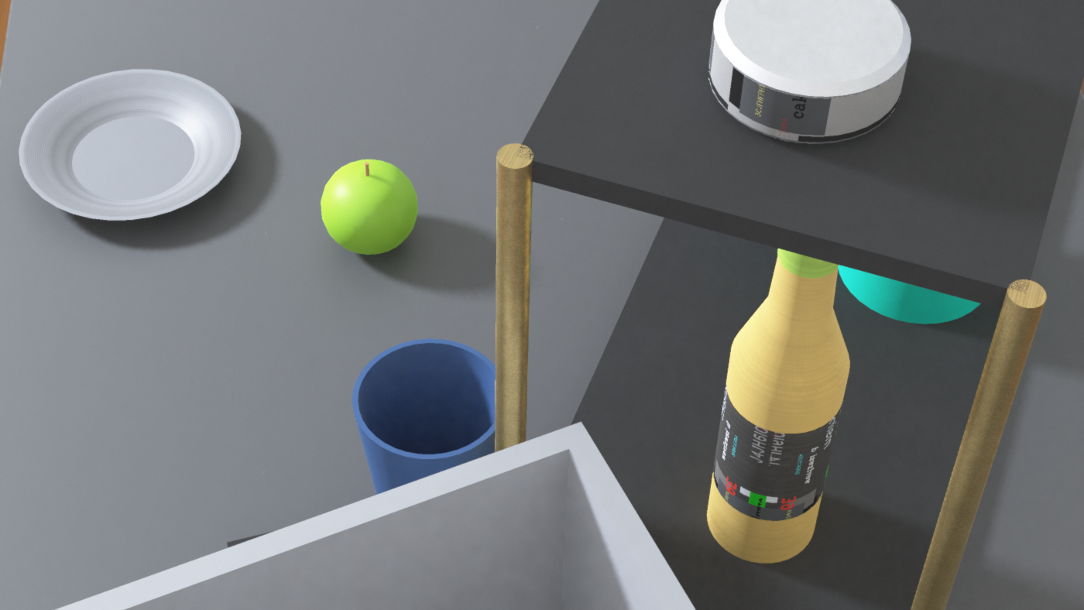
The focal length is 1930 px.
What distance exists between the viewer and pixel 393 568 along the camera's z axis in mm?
909

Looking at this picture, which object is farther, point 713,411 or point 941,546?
point 713,411

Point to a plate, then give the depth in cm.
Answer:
(129,144), 127.2 cm

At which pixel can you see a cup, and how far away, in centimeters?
(424, 410), 106.6 centimeters

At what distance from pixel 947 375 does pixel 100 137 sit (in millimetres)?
570

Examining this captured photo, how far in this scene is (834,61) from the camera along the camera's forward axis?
0.812 m

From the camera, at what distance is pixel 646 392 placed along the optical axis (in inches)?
44.49

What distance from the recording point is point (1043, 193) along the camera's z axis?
0.811 m

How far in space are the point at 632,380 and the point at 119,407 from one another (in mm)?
301

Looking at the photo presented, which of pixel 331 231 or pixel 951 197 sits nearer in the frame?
pixel 951 197

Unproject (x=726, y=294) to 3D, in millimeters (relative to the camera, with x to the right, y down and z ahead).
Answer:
(113, -6, 1183)

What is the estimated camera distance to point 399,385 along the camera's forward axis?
41.23 inches

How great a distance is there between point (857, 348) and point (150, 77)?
508 millimetres

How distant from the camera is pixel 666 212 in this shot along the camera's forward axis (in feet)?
2.664

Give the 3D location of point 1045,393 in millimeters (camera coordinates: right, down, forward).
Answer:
(301, 53, 1152)

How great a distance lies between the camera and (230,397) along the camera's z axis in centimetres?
113.6

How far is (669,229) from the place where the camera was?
121.9 cm

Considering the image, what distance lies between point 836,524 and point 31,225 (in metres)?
0.541

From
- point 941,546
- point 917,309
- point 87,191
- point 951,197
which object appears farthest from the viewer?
point 87,191
